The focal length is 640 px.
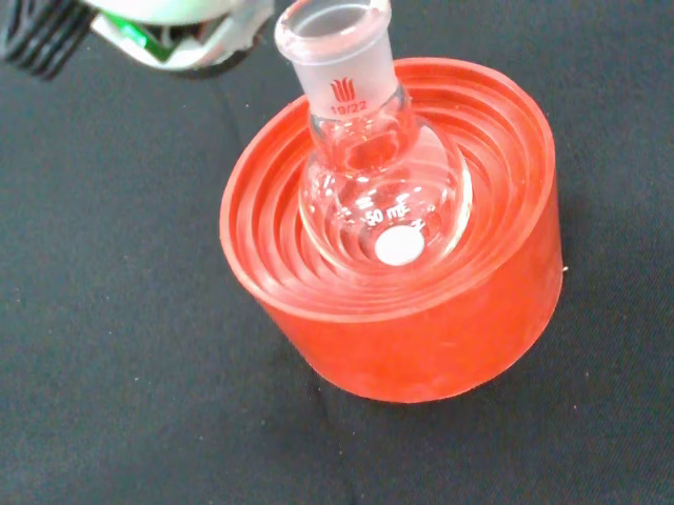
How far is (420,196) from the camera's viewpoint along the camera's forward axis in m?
0.164

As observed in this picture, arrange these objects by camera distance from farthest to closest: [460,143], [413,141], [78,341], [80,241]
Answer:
[80,241], [78,341], [460,143], [413,141]

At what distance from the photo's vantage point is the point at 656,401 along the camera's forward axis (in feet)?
0.568

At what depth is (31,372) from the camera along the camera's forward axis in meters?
0.241

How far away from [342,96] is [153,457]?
132mm

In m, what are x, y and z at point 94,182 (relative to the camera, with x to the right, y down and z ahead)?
(-0.110, -0.032, 0.290)

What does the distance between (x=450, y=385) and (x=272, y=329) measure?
6.8cm

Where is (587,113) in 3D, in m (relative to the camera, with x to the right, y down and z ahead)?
(0.088, -0.050, 0.232)

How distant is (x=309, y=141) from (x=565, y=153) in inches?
3.56

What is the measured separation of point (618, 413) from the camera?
0.572 feet

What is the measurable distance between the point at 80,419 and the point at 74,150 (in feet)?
0.456

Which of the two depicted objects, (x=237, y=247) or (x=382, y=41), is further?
(x=237, y=247)

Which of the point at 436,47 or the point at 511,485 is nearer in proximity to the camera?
the point at 511,485

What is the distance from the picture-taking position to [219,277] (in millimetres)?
240

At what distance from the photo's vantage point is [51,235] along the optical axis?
0.279 meters

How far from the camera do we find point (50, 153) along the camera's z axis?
311 mm

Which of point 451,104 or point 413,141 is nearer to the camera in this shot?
point 413,141

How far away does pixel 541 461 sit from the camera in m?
0.173

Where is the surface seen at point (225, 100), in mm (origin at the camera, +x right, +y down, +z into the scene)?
(-52, -70, 294)

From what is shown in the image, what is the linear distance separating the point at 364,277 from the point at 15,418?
0.147 m

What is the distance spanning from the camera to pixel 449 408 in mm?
188

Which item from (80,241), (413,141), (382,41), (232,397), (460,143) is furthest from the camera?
(80,241)

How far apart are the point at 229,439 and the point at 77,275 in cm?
10.5
